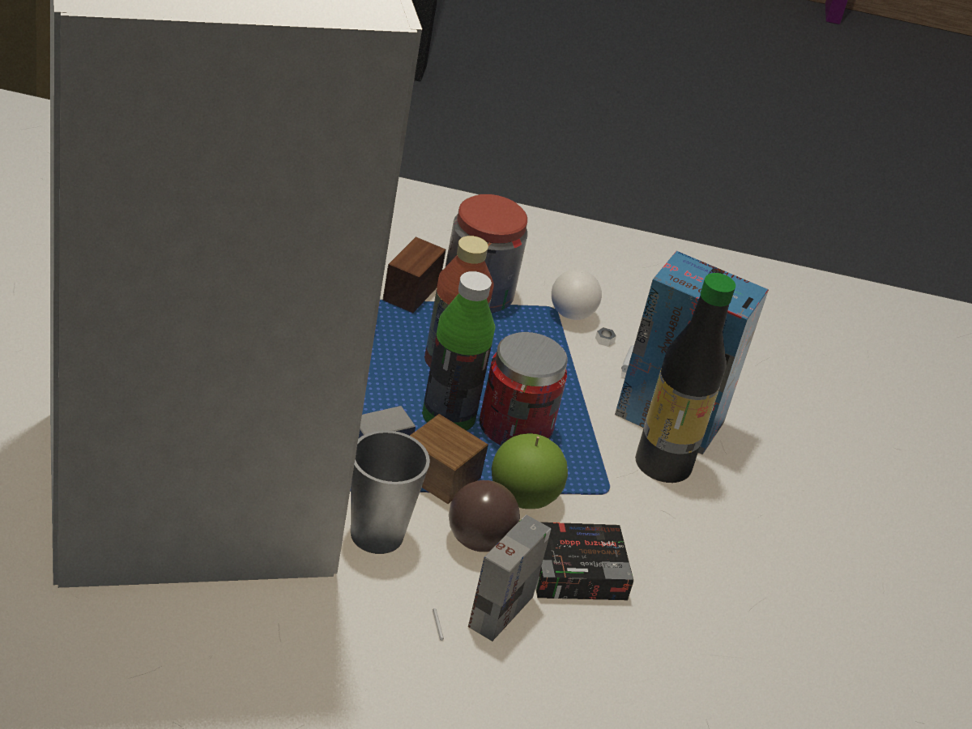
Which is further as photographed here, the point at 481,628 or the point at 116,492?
the point at 481,628

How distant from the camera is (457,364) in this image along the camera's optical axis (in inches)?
63.56

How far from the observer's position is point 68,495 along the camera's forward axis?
53.59 inches

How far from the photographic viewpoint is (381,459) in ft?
4.999

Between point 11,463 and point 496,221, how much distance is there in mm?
570

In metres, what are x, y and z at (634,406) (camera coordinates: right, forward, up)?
(0.155, 1.721, -0.043)

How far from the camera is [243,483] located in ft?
4.573

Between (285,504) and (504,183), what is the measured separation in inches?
88.01

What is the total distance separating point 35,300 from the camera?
1729mm

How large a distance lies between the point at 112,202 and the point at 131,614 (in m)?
0.407

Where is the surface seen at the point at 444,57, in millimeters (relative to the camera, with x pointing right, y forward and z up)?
(-101, 3983, 742)

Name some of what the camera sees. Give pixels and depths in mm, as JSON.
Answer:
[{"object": "cup", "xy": [382, 500], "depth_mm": 1472}, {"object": "nut", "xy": [605, 337], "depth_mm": 1826}]

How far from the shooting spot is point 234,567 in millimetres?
1456

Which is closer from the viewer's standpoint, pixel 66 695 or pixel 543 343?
pixel 66 695

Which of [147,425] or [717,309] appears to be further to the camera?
[717,309]

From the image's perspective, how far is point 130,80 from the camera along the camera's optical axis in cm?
112.9

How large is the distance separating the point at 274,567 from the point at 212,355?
10.00 inches

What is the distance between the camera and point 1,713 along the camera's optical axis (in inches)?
51.96
